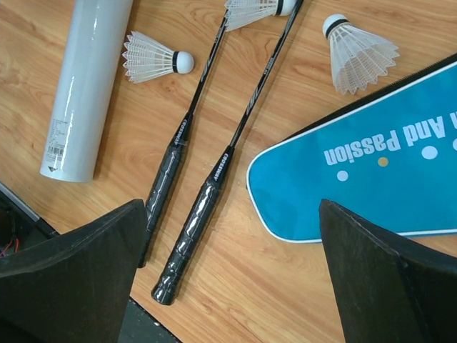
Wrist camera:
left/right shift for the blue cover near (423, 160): 178mm right
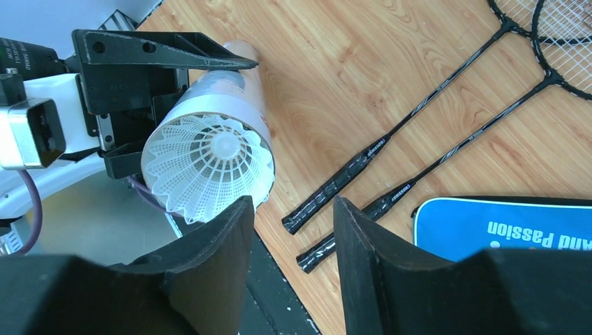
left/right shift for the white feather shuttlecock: 43mm left
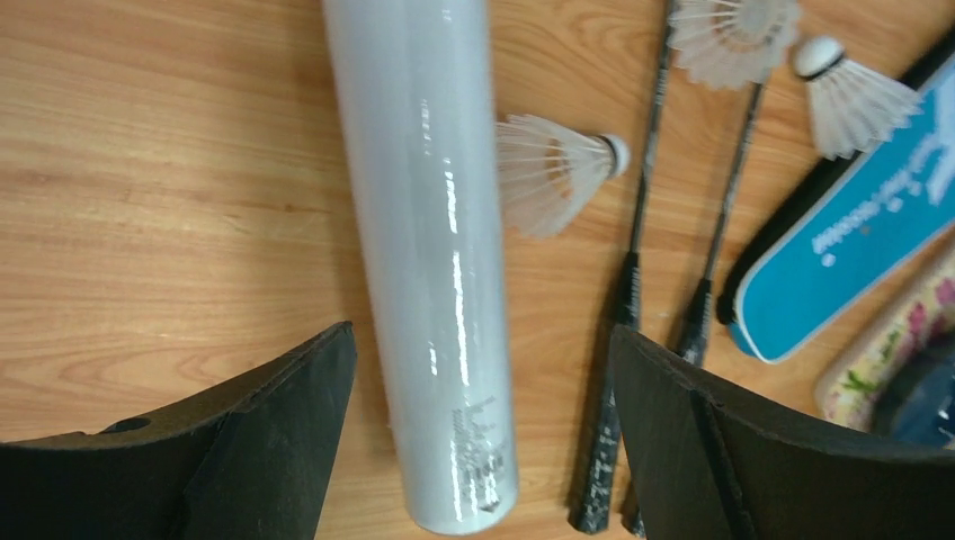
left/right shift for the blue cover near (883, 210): 322mm right
